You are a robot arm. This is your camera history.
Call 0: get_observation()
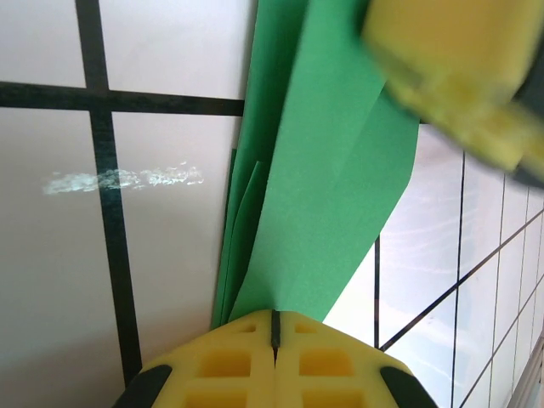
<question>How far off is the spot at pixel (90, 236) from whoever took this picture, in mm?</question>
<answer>63 millimeters</answer>
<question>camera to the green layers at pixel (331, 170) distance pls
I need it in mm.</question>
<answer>97 millimeters</answer>
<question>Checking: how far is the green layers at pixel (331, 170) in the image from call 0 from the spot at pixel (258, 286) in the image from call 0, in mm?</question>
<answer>39 millimeters</answer>
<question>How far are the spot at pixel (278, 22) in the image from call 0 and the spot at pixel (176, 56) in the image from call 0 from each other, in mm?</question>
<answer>30 millimeters</answer>
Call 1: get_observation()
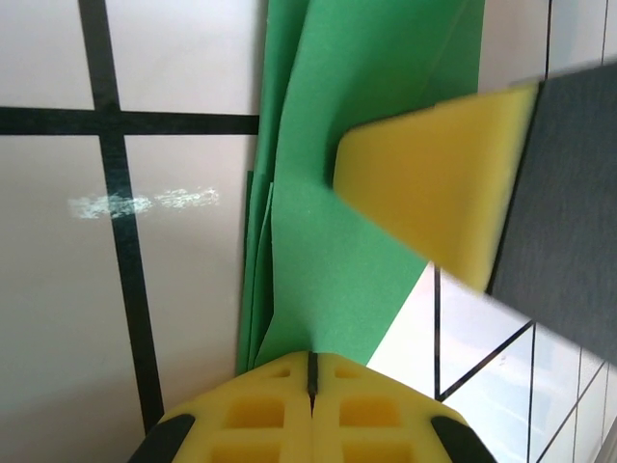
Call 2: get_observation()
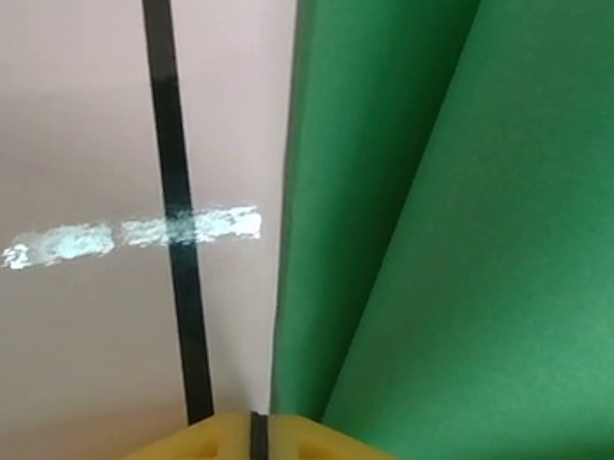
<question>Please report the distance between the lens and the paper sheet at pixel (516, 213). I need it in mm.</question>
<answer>84 millimeters</answer>
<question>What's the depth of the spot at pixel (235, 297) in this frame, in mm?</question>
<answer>95 millimeters</answer>
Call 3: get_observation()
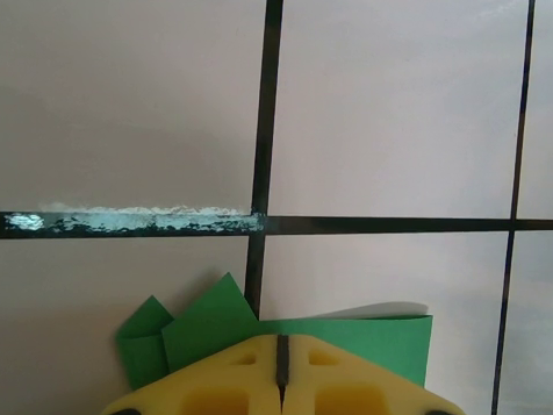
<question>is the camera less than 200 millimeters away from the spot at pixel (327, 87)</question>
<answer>yes</answer>
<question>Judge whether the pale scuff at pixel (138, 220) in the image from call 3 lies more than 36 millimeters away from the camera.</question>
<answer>yes</answer>
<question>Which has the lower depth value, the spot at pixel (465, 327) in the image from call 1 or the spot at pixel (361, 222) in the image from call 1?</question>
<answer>the spot at pixel (361, 222) in the image from call 1</answer>
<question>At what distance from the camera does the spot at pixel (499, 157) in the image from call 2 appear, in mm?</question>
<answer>87 millimeters</answer>
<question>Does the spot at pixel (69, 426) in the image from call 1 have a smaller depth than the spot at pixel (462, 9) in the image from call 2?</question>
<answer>yes</answer>
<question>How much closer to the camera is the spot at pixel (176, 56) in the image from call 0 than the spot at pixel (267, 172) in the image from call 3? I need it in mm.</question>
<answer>21 millimeters</answer>
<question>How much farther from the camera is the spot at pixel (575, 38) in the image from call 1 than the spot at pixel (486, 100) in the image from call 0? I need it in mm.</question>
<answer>131 millimeters</answer>
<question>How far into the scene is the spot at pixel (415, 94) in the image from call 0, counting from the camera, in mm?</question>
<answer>103 millimeters</answer>
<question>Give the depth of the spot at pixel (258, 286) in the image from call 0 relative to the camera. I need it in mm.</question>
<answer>89 millimeters</answer>
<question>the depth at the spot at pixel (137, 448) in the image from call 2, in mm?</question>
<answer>89 millimeters</answer>
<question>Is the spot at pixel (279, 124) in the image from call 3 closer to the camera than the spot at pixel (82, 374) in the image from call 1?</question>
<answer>no</answer>
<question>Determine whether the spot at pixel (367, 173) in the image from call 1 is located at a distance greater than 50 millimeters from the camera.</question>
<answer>yes</answer>
